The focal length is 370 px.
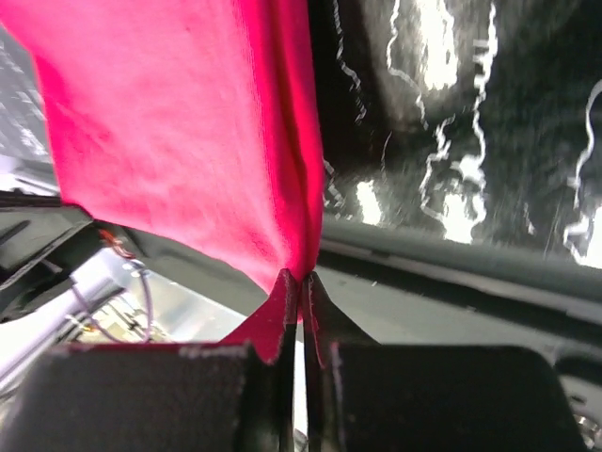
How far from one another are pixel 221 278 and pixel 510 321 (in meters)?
0.248

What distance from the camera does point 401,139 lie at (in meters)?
0.129

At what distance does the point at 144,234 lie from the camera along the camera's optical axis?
1.289ft

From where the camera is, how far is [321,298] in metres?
0.111

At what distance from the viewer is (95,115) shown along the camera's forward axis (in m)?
0.220

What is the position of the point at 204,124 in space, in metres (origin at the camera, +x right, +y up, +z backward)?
(-0.045, 0.048, -0.166)

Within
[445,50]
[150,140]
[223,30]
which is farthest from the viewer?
[150,140]

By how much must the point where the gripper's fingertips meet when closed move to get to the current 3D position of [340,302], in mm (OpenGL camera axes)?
(24, -27, -86)

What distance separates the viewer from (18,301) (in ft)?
1.292

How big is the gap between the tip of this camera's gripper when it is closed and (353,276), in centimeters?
6.6

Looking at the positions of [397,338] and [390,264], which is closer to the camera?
[390,264]

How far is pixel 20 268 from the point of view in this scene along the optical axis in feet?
0.863

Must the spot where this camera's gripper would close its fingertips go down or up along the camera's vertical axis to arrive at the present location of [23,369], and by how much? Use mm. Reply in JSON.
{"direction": "down", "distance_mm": 240}

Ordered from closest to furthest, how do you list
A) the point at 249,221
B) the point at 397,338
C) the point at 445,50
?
the point at 445,50
the point at 249,221
the point at 397,338

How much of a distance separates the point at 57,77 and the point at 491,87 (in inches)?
9.57

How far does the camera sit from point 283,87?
0.380 feet

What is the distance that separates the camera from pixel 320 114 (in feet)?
0.466

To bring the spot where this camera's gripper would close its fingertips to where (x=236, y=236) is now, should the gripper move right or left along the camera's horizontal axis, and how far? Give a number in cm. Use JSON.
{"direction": "left", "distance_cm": 3.1}

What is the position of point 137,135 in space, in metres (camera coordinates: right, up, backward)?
(-0.092, 0.052, -0.202)

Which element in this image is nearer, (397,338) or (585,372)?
(585,372)

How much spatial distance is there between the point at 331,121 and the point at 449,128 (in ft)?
0.147

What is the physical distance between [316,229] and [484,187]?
0.192ft

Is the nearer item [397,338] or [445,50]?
[445,50]

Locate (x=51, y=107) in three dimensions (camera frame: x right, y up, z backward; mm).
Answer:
(-162, 78, -232)

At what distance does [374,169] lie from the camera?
0.478 ft

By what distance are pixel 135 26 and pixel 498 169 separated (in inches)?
6.18

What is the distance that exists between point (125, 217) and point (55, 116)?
78mm
